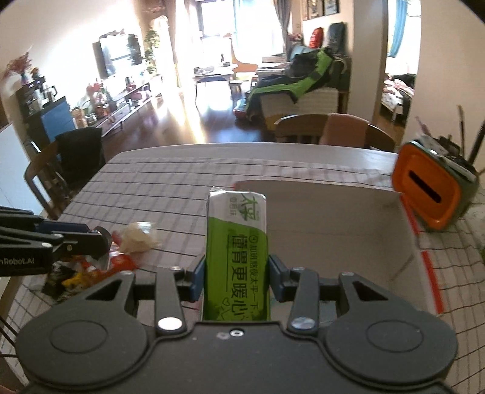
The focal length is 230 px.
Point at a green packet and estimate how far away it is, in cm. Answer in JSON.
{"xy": [236, 288], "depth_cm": 12.0}
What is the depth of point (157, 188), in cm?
53.8
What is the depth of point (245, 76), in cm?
386.1
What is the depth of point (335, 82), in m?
1.689
